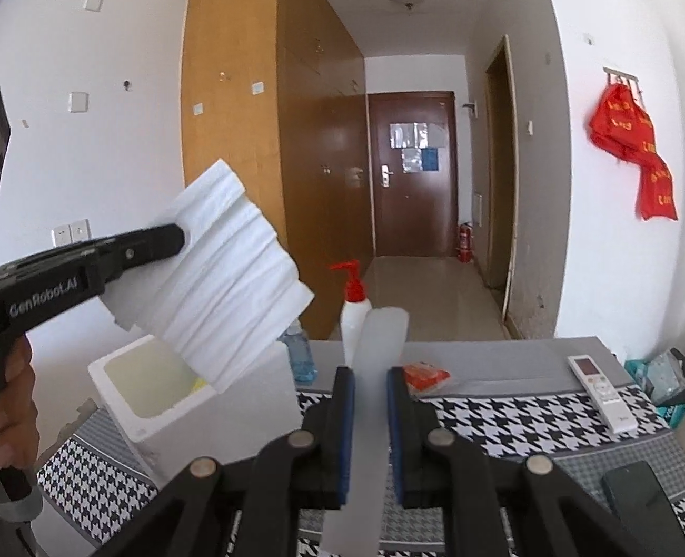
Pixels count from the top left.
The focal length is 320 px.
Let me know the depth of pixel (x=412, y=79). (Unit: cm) Approximately 330.0 centimeters.
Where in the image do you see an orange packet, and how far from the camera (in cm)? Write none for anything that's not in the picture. (x=424, y=377), 45.1 centimeters
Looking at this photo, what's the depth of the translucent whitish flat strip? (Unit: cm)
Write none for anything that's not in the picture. Approximately 13.7 centimeters.
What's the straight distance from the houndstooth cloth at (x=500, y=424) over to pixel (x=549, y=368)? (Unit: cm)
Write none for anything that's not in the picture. Approximately 17.3 centimeters.
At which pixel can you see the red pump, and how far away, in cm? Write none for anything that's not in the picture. (x=356, y=309), 42.7 centimeters
